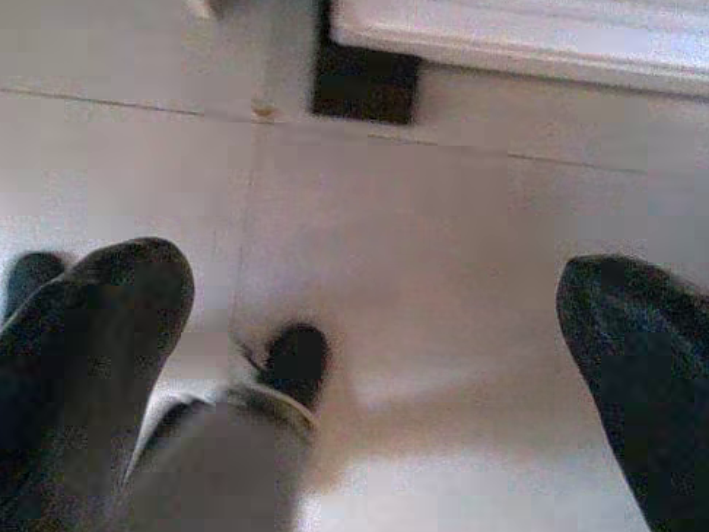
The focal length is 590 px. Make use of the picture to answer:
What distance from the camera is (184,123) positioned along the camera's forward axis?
2.028 feet

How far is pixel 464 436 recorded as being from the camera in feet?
2.109

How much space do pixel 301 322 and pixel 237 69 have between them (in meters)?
0.283

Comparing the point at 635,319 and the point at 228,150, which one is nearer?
the point at 635,319

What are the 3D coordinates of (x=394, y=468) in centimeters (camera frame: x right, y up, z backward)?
(4.2, -21.4, -64.0)

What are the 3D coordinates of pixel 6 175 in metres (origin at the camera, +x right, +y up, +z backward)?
(-0.375, 0.097, -0.607)

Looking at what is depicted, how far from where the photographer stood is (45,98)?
0.607 metres

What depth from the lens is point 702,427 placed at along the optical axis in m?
0.071

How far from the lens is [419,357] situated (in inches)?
25.19

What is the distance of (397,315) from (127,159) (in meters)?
0.335

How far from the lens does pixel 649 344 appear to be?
0.080m

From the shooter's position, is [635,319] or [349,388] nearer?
[635,319]

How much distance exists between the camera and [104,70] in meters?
0.610

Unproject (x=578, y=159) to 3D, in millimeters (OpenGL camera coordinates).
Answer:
(243, 116, -647)

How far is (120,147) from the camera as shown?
0.614 m

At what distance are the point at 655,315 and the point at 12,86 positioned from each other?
27.38 inches

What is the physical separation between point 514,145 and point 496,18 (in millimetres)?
144

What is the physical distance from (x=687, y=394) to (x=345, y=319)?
0.566 m

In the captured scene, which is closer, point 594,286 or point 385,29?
point 594,286

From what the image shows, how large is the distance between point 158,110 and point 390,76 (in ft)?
0.822

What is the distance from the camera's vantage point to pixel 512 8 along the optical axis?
21.46 inches
